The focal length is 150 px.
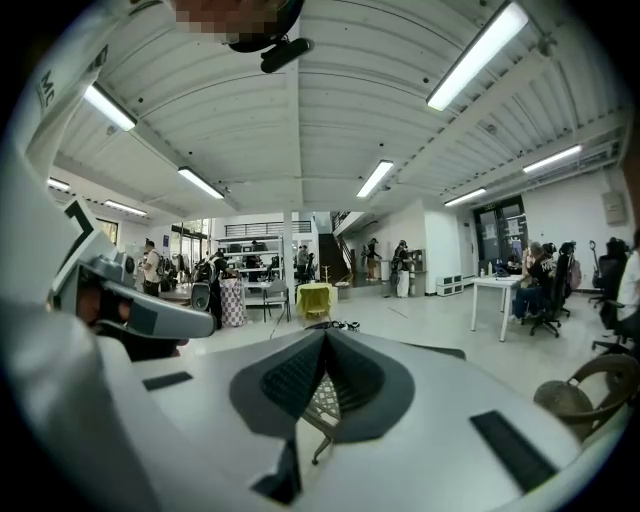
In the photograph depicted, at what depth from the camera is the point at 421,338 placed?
5.690 ft

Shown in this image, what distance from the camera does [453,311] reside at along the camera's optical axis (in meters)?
2.339

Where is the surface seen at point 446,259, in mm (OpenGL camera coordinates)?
(3517, -140, -3686)

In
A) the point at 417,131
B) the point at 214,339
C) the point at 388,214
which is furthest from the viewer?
the point at 388,214

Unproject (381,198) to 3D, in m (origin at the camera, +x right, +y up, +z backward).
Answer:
(1.625, 1.614, -4.044)

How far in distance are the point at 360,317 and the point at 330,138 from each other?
3.134 meters

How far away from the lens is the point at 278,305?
12.465ft

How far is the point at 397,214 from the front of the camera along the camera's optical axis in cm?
479.6

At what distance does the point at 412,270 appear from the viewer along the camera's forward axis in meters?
3.894

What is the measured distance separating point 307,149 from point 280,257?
246.5cm

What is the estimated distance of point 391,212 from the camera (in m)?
5.105

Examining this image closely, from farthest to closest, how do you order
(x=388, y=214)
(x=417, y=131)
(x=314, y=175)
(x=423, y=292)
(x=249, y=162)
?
1. (x=388, y=214)
2. (x=423, y=292)
3. (x=314, y=175)
4. (x=249, y=162)
5. (x=417, y=131)

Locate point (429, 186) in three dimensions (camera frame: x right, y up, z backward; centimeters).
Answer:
(266.3, 173.8, -321.0)

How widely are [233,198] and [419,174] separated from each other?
4507 millimetres

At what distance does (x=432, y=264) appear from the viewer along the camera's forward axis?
362.5 centimetres

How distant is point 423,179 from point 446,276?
2.563 meters

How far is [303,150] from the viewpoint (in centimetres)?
213.7

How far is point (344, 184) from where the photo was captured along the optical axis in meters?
3.352

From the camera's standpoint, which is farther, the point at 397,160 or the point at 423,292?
the point at 423,292

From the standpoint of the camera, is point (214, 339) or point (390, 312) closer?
point (214, 339)

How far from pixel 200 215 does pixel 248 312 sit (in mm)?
3375

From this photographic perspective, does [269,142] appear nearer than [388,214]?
Yes

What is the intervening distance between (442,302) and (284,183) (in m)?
4.561
